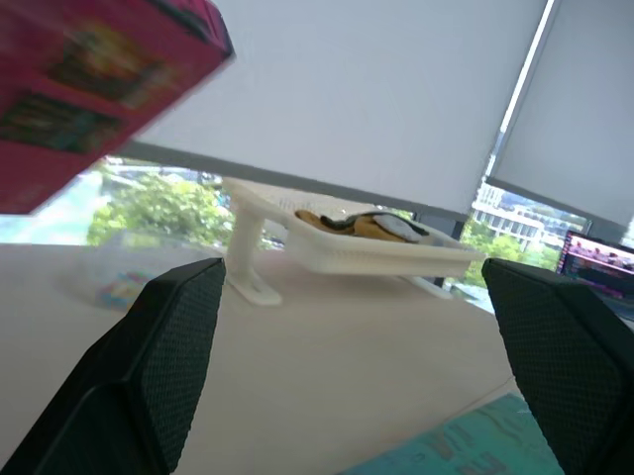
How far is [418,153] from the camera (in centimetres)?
93.1

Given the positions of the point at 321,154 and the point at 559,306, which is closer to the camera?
the point at 559,306

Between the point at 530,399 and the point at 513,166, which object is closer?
the point at 530,399

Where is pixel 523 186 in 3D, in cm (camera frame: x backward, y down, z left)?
(-113.6, -15.3, -59.6)

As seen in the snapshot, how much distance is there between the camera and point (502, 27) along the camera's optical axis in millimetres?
941

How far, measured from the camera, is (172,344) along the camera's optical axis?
6.9 centimetres

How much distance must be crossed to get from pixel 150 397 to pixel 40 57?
0.13 metres

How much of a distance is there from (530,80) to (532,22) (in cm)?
14.4

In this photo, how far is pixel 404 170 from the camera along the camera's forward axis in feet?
3.05

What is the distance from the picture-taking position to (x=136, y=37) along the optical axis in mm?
141

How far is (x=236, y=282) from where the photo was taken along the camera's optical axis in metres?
0.46

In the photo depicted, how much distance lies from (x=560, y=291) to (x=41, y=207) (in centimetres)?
25.2

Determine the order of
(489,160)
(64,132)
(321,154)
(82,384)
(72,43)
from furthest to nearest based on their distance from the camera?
(489,160)
(321,154)
(64,132)
(72,43)
(82,384)

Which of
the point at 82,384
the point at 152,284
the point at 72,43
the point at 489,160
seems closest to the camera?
the point at 82,384

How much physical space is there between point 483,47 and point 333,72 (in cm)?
44.5

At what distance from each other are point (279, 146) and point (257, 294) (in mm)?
364

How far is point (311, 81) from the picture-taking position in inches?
27.72

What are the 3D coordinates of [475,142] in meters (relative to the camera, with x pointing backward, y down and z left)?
(-1.027, -0.256, -0.410)

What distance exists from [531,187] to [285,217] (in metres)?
1.00

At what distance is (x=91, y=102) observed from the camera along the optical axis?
0.16 m

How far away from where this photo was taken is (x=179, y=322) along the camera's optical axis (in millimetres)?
73

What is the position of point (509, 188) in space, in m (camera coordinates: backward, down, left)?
(-1.123, -0.146, -0.549)

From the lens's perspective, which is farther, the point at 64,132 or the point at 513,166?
the point at 513,166
